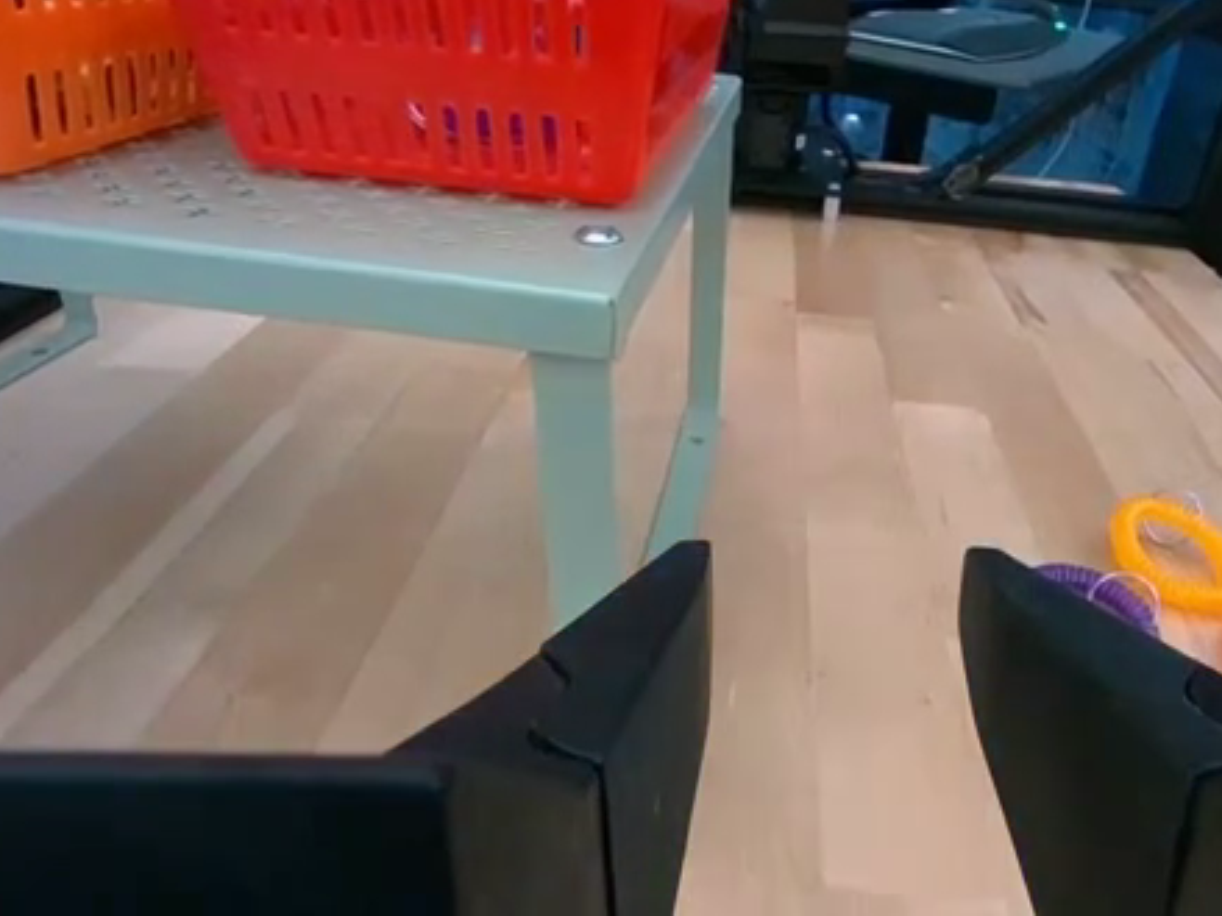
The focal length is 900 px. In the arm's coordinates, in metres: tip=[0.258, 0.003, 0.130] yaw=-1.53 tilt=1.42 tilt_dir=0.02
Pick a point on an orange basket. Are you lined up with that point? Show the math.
Orange basket: at (18, 48)
Spot straight below the gripper: below the picture
Offset right in the picture ≈ -0.158 m
Offset up in the picture ≈ 0.105 m
Picture right, in the arm's axes = (cos(yaw), sin(yaw)) = (cos(-1.53), sin(-1.53)) = (0.041, -0.999)
Picture up, in the arm's axes = (-sin(yaw), cos(yaw)) = (0.999, 0.041)
Move = offset right × picture right + offset up × picture up = -0.158 × (0.041, -0.999) + 0.105 × (0.999, 0.041) = (0.098, 0.162) m
Goal = tip + move = (0.258, 0.003) + (0.098, 0.162) = (0.356, 0.165) m
Length of the move = √(0.098² + 0.162²) = 0.189 m
Lined up (within 0.02 m)? 0.189 ≥ 0.02, so no
